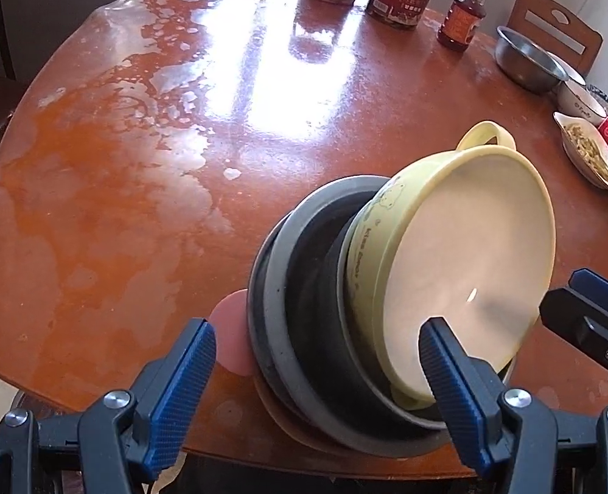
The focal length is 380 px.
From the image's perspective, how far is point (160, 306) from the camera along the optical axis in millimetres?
215

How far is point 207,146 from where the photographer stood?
29.1cm

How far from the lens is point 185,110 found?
0.308 metres

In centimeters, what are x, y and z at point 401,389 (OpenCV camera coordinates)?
(3.8, 5.7, 13.7)

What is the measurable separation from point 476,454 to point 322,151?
28.6 centimetres

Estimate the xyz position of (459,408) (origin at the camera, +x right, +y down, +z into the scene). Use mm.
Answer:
(37, 40, 79)

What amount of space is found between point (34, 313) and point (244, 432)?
0.148 meters

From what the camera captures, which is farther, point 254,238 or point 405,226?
point 254,238

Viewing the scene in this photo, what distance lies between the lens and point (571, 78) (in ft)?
1.801

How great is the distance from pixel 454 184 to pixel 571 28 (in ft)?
4.700

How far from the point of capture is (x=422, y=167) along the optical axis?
0.428ft

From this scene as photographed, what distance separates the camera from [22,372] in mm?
167

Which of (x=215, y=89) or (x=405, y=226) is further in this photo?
(x=215, y=89)

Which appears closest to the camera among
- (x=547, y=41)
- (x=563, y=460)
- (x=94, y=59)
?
(x=563, y=460)

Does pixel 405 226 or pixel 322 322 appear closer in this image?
pixel 405 226

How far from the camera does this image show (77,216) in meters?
0.229

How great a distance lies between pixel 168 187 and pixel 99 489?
237 mm

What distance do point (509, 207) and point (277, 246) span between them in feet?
0.376

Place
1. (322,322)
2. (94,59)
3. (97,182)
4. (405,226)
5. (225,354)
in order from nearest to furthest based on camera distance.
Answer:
(405,226) → (322,322) → (225,354) → (97,182) → (94,59)

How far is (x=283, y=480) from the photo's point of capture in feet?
1.175

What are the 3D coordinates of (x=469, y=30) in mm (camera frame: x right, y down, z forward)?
(278, -365, 509)

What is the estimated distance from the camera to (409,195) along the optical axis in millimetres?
124

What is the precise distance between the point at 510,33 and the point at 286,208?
631 mm
